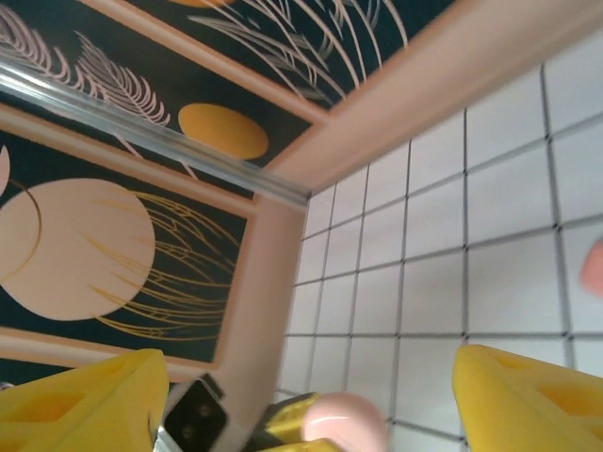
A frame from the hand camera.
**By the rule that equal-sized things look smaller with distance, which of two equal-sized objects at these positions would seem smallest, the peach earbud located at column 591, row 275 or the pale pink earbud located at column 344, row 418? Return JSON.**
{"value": "the peach earbud"}

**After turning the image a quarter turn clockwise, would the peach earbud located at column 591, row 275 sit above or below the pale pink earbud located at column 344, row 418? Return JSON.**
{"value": "below"}

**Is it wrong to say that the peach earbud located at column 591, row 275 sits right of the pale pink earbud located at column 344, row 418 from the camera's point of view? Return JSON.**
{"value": "no"}

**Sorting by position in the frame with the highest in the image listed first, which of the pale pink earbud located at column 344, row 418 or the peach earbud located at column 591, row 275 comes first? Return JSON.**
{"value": "the peach earbud"}

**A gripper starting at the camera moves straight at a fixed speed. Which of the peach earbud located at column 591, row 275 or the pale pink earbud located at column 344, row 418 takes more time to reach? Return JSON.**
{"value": "the peach earbud"}

